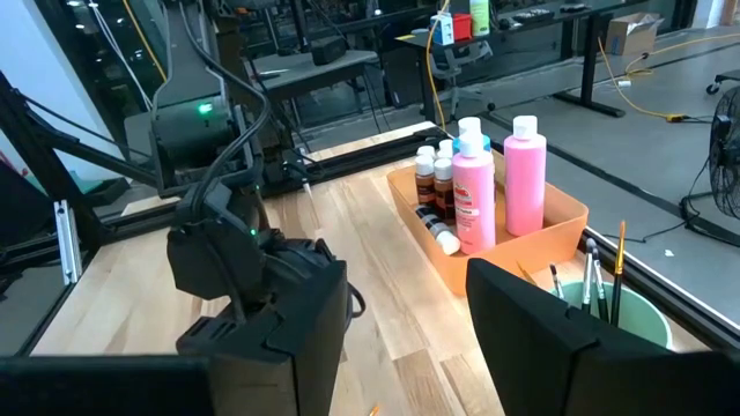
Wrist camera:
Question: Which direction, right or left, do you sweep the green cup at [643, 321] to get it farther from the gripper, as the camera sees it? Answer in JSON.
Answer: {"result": "right"}

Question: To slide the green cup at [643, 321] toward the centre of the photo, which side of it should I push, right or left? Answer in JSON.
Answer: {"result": "right"}

